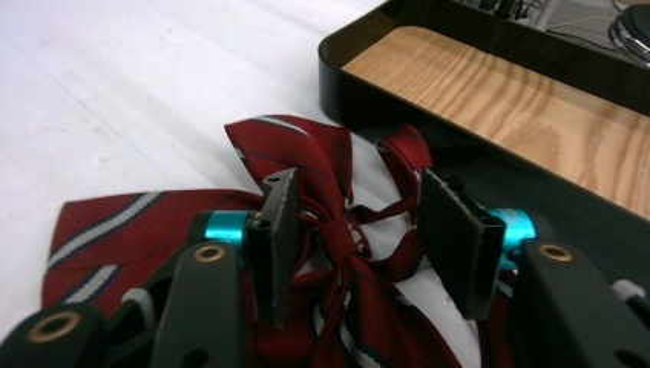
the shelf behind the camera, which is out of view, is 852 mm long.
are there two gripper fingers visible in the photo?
yes, there are two
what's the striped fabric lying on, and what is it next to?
it's lying on the white surface, next to a black tray with a wood-look bottom.
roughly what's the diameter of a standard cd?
about 12 cm
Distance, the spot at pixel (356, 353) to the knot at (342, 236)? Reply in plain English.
In the real scene, the spot at pixel (356, 353) and the knot at (342, 236) are separated by 3.1 centimetres, point to point.
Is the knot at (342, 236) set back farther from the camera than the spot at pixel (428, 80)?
No
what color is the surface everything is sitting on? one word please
white
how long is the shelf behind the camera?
the shelf behind the camera is 852 mm long.
